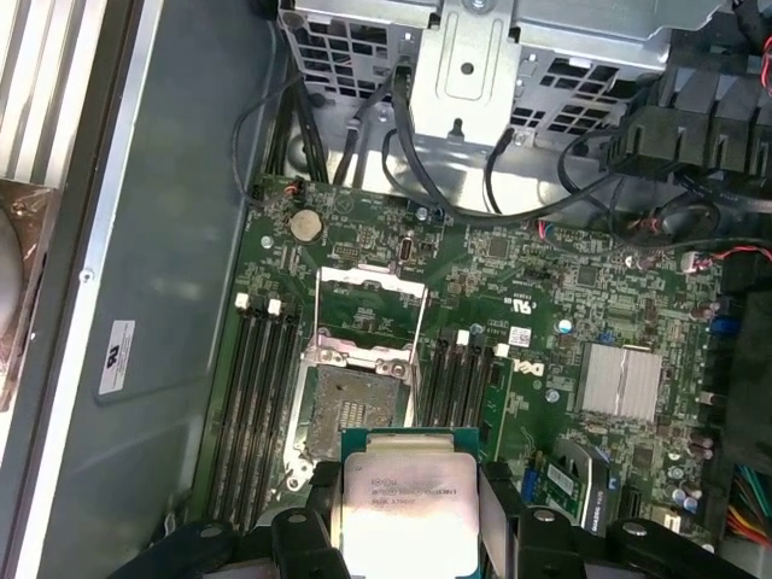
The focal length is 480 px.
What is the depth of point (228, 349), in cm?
30.3
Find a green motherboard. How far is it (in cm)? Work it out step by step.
Location: (521, 316)
Opposite edges: (221, 345), (692, 430)
Span in the image = √((692 − 221)² + (430 − 345)²) = 479 px
Actual span ≈ 29.9 cm
Distance = focal length × actual span / span in the image = 480 × 29.9 / 479 = 30.0 cm
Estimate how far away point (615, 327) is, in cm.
29.9
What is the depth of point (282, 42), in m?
0.309
